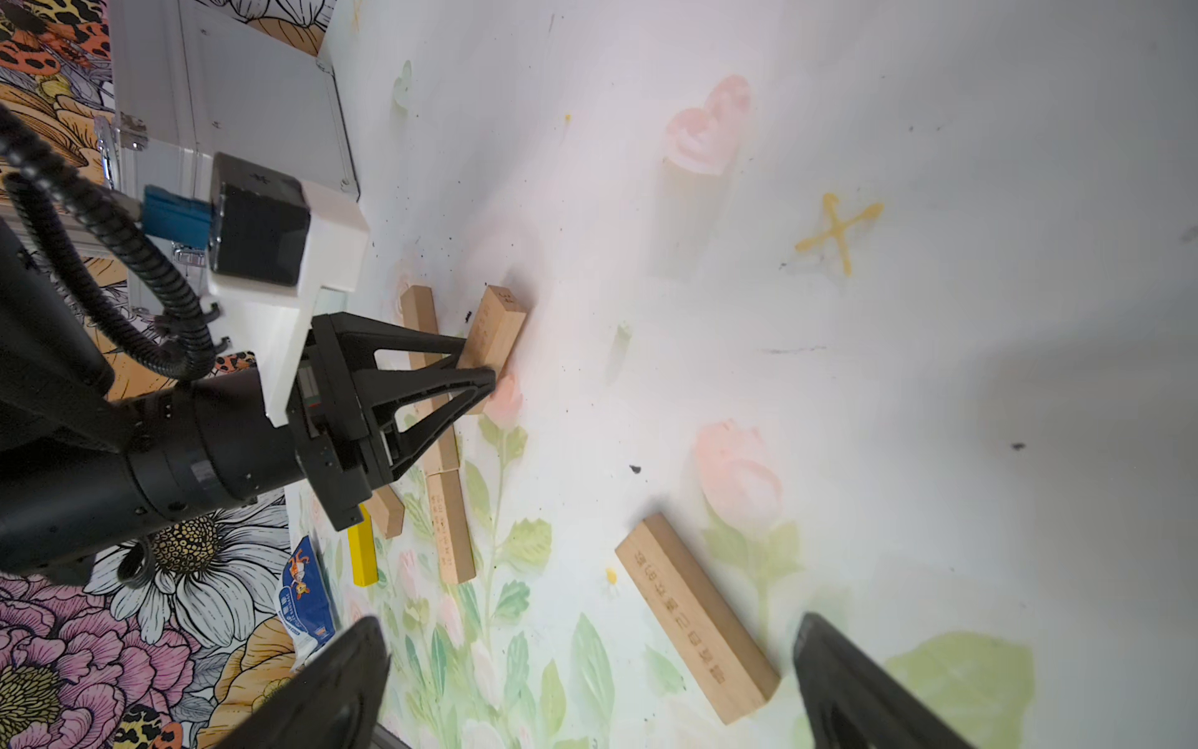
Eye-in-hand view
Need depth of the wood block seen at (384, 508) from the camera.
0.383 m

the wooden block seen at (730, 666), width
0.028 m

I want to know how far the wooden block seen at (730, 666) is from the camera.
0.162 m

